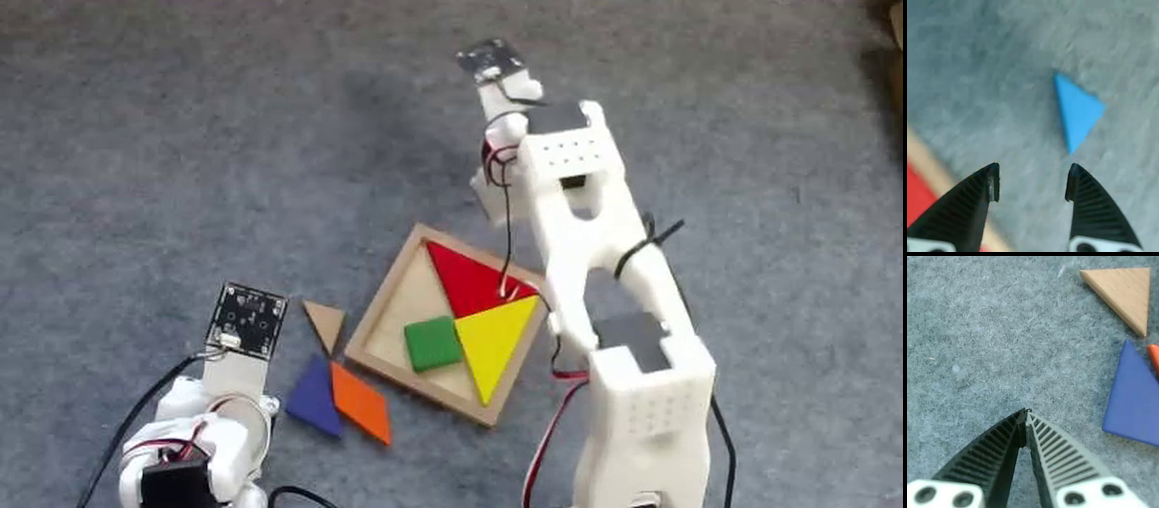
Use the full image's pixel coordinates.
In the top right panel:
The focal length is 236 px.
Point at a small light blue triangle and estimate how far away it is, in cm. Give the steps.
Pixel: (1079, 110)
Edge pixels: (1060, 114), (1104, 105)
Size in the image = √((1104 - 1060)² + (114 - 105)²) = 45 px
Actual size ≈ 2.6 cm
Distance from the camera = focal length · actual size / size in the image = 236 · 2.6 / 45 = 13.6 cm
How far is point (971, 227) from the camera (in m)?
0.09
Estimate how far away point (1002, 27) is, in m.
0.14
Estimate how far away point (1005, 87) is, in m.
0.14
